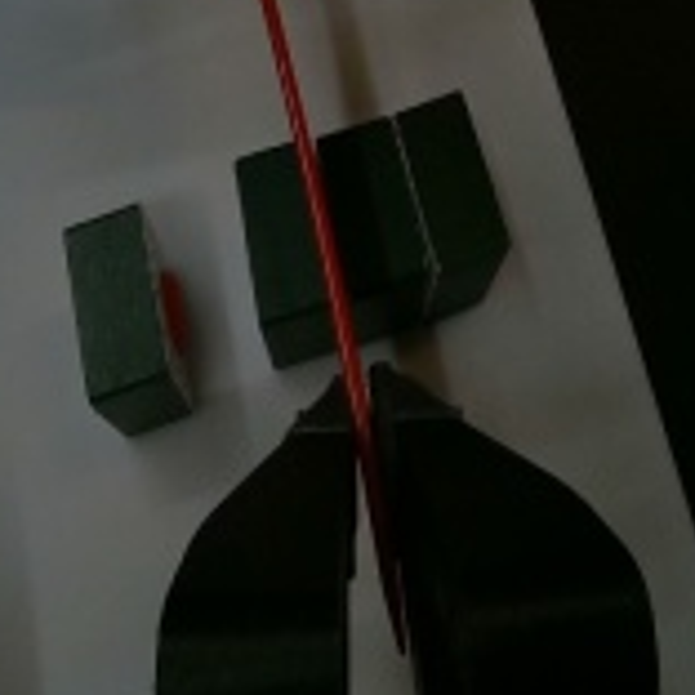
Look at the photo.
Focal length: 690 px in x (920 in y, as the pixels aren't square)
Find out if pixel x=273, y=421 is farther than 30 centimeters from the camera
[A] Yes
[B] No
[B]
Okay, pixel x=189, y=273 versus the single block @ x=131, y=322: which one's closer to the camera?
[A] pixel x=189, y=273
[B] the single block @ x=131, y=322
[B]
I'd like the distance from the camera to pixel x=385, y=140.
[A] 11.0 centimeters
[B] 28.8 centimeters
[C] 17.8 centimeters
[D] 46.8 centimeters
[C]
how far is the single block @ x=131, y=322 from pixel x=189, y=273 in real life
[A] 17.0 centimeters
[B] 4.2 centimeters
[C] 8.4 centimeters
[B]
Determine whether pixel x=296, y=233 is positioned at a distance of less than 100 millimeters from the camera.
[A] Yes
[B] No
[B]
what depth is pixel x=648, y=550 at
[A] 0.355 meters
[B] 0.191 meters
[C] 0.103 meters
[B]
